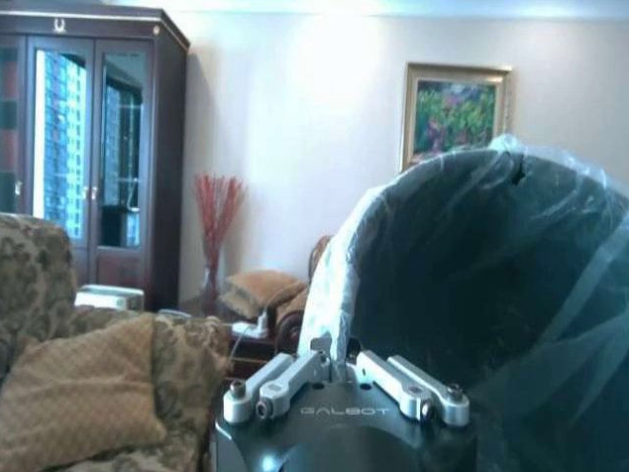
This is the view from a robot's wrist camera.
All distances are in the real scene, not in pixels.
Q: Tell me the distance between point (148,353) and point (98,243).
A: 159 cm
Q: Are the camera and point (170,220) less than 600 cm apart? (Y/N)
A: Y
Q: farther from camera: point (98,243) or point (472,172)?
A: point (98,243)
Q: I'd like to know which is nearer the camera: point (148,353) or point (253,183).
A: point (148,353)
